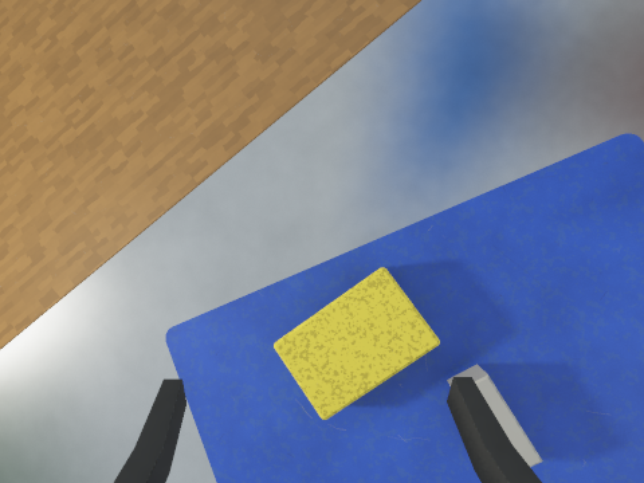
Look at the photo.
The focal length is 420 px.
In camera coordinates, pixel (468, 73) has a depth of 32.1 cm.
Checking pixel (271, 12) against the sponge @ (356, 344), the one with less depth is the sponge @ (356, 344).
Measured from the camera, the closer of pixel (82, 113) and pixel (470, 250) is pixel (470, 250).
